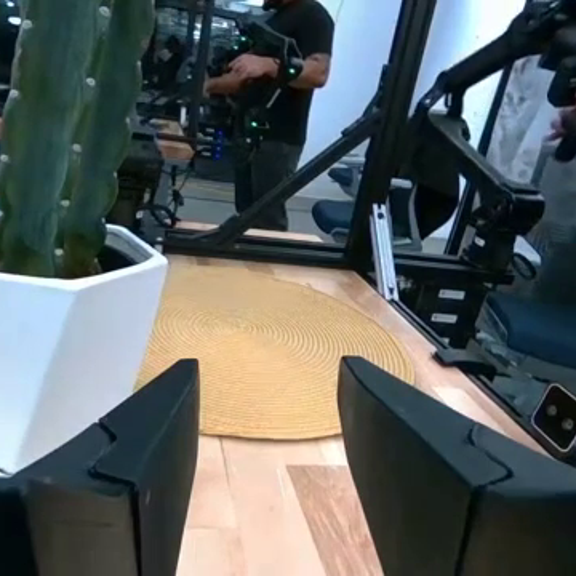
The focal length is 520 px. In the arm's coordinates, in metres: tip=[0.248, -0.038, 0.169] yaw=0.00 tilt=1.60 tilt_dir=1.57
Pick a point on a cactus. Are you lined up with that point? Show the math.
Cactus: at (82, 40)
Spot straight below the gripper: below the picture
Offset right in the picture ≈ -0.090 m
Offset up in the picture ≈ 0.168 m
Picture right, in the arm's axes = (cos(yaw), sin(yaw)) = (cos(0.00), sin(0.00)) = (1.000, 0.000)
Picture up, in the arm's axes = (-sin(yaw), cos(yaw)) = (0.000, 1.000)
Move = offset right × picture right + offset up × picture up = -0.090 × (1.000, 0.000) + 0.168 × (0.000, 1.000) = (-0.090, 0.168) m
Target = tip + move = (0.248, -0.038) + (-0.090, 0.168) = (0.158, 0.130) m
Distance to move = √((-0.090)² + 0.168²) = 0.191 m
Lined up (within 0.02 m)? 0.191 ≥ 0.02, so no
